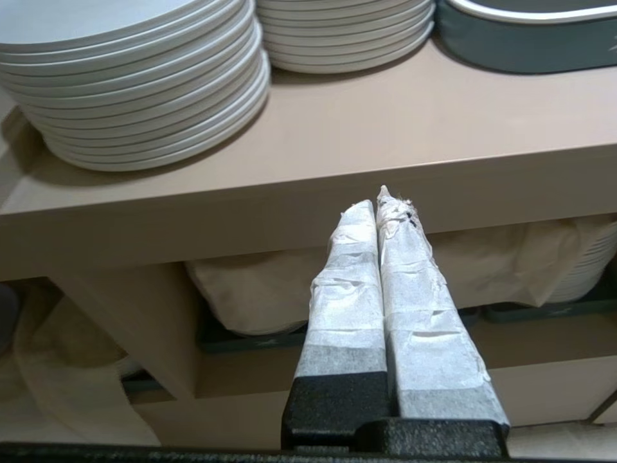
Depth check: which is nearer the camera, the spot at pixel (44, 285) or the spot at pixel (92, 53)?
A) the spot at pixel (92, 53)
B) the spot at pixel (44, 285)
A
What is the distance between the camera and the spot at pixel (139, 195)?
A) 37.6 cm
B) 23.6 cm
C) 9.3 cm
D) 14.8 cm
A
Which is closer to where the photo was taken from, the spot at pixel (315, 81) or the spot at pixel (146, 282)?
A) the spot at pixel (315, 81)
B) the spot at pixel (146, 282)
A
Give me the range from the camera to the spot at pixel (558, 313).
A) 115.9 cm
B) 186.7 cm
C) 300.8 cm
D) 72.0 cm
D
Compute the depth of the spot at pixel (115, 412) in camera coordinates.
A) 49.5 cm
B) 31.6 cm
C) 77.6 cm
D) 20.2 cm
C
